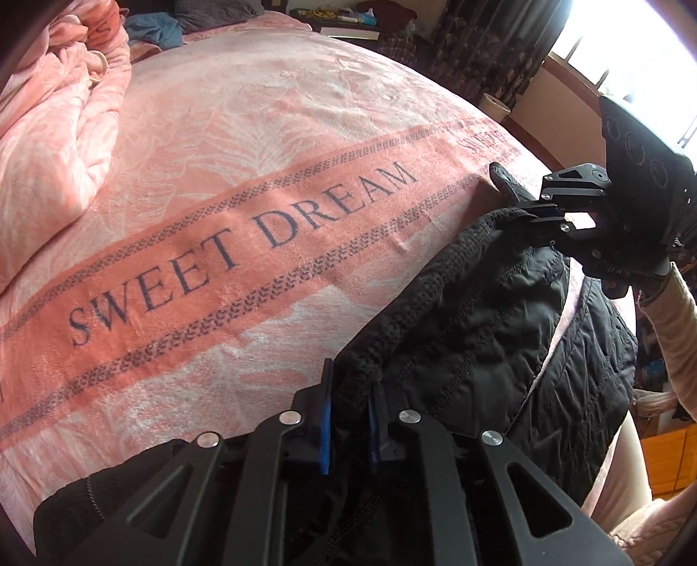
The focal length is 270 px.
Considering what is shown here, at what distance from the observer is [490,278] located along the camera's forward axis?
8.69 inches

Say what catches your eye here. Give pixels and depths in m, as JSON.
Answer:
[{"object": "black pants", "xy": [475, 314], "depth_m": 0.207}, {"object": "pink blanket", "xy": [270, 143], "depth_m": 0.298}]

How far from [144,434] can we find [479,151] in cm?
60.4

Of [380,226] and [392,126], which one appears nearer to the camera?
[380,226]

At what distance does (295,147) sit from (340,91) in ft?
0.725

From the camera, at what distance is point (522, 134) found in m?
1.619

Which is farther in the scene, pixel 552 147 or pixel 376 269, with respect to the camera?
pixel 552 147

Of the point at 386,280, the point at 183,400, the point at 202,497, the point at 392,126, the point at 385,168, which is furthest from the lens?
the point at 392,126

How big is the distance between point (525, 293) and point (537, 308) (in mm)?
27

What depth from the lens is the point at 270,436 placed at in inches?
2.57

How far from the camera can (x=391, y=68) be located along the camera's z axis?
22.67 inches

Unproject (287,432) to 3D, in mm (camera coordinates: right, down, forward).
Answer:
(-18, 43, 68)

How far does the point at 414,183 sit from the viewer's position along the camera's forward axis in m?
0.312

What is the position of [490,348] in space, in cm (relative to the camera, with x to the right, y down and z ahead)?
(12.3, 5.5, 20.4)

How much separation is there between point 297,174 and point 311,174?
1.6 centimetres

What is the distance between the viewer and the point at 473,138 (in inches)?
17.66

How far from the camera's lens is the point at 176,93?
1.105ft

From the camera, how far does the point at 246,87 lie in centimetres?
36.7
